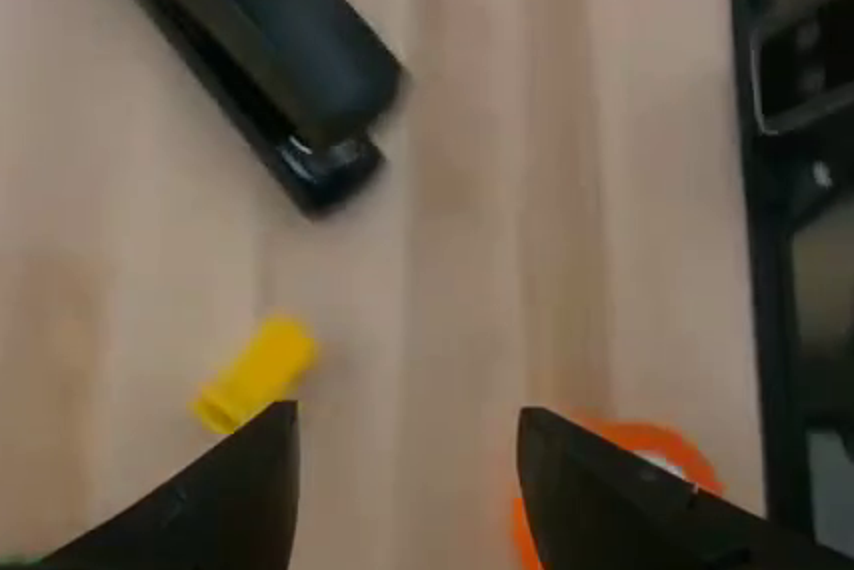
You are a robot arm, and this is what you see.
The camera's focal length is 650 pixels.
### Is the arm lined up on the yellow remover near x=251, y=373, give or take 3cm?
no

### Along the gripper's pointing direction, would the yellow remover near x=251, y=373 lie beyond a 12cm advance?
no

